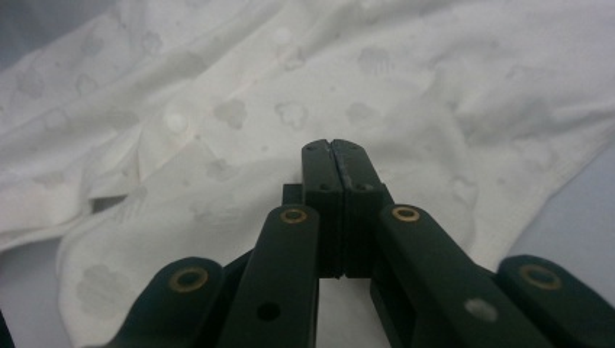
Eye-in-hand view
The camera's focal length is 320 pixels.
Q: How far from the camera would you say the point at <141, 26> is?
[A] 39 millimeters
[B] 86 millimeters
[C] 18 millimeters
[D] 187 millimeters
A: [D]
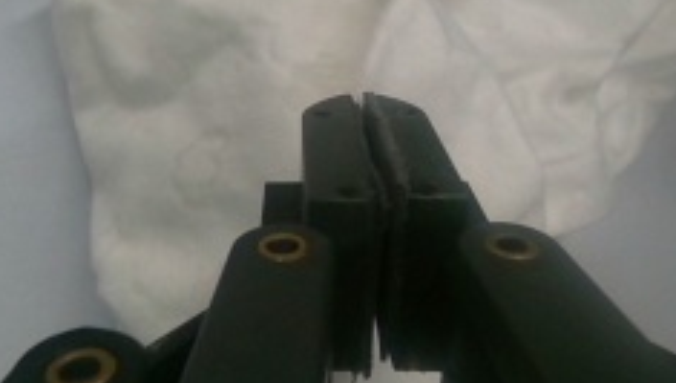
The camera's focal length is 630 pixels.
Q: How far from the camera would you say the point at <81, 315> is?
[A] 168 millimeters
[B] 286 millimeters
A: [A]
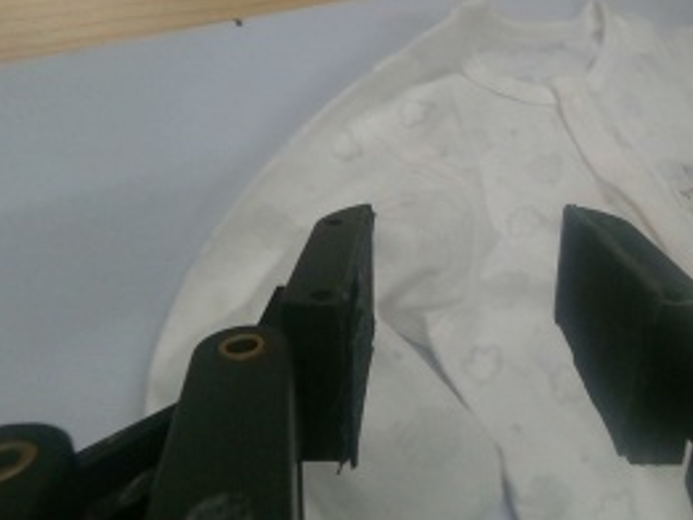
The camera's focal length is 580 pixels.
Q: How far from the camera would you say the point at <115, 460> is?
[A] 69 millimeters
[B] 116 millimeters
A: [A]
